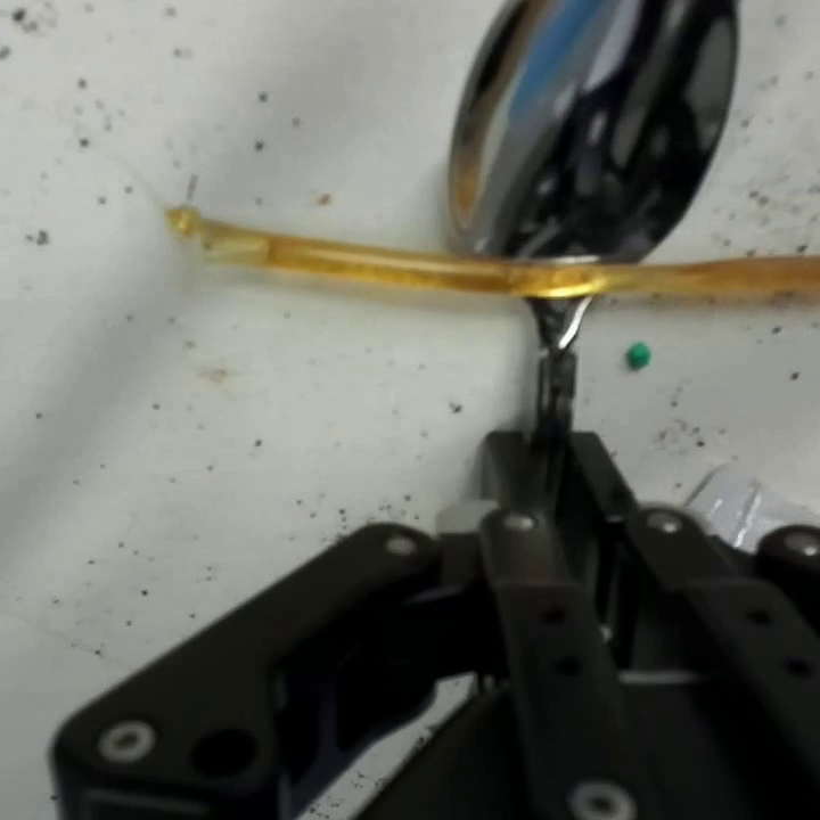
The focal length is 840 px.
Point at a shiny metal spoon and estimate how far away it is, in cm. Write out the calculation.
Position in the image: (597, 95)
Opposite edges: (456, 123), (721, 132)
Size in pixels = √((721 − 456)² + (132 − 123)²) = 265 px
True size ≈ 4.2 cm
Depth = focal length × true size ÷ size in pixels = 840 × 4.2 ÷ 265 = 13.3 cm
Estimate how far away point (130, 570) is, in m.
0.182
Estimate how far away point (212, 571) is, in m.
0.184
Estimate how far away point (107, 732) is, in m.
0.085
